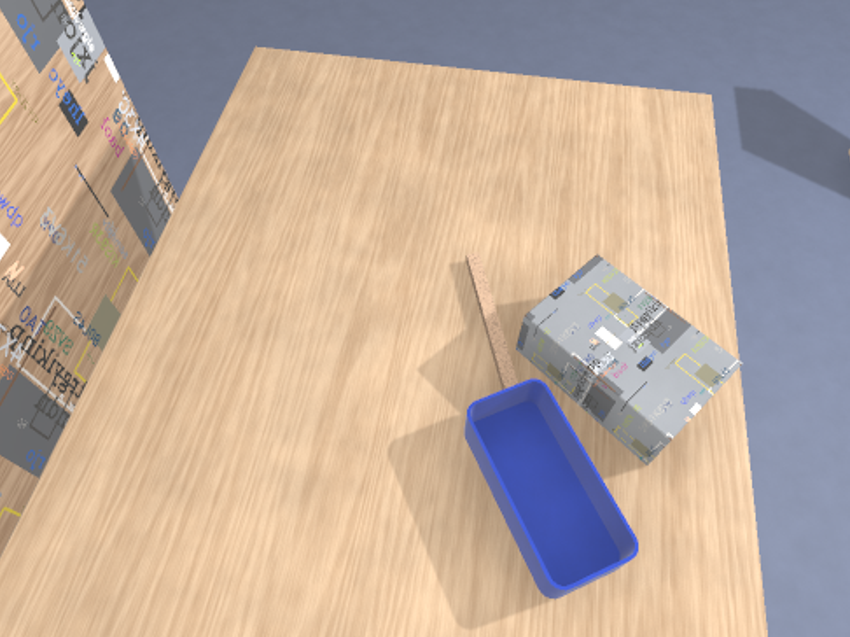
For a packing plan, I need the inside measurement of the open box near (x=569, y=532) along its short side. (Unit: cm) 5.8
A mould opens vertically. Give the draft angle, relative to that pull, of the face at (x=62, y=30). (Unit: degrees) 0
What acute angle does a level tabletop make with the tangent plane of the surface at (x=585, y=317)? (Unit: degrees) 0
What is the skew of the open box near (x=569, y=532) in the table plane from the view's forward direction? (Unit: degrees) 24
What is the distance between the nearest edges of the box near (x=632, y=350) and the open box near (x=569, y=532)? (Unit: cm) 2.2
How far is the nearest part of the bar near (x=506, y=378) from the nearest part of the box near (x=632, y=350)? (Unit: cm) 0.8
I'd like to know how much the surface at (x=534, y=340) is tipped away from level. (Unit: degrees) 90
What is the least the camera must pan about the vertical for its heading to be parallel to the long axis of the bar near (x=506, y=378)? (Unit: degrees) 11
